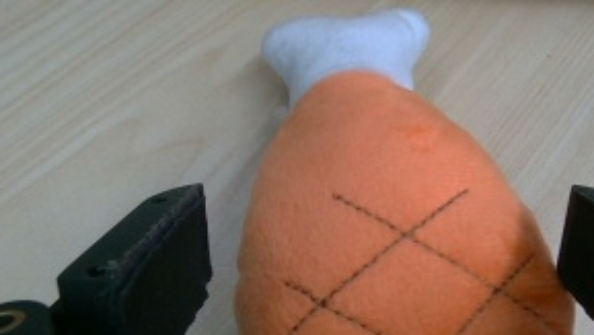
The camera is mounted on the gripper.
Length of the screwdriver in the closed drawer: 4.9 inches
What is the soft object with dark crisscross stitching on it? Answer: A plush drumstick toy
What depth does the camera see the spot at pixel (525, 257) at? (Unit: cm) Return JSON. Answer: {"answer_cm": 8.9}
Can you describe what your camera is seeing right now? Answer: A plush toy shaped like a drumstick, with an orange body and a pale bone end, lies on a light wood-grain surface between two black gripper fingers.
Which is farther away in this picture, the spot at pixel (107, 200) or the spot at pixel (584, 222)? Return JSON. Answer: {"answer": "spot at pixel (107, 200)"}
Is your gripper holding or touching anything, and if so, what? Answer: Unclear; a plush toy is between the fingers
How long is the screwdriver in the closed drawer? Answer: The screwdriver in the closed drawer is 4.9 inches long.
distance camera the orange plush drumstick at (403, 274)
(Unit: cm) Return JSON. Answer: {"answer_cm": 8.7}
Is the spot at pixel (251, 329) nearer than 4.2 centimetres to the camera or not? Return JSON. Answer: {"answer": false}
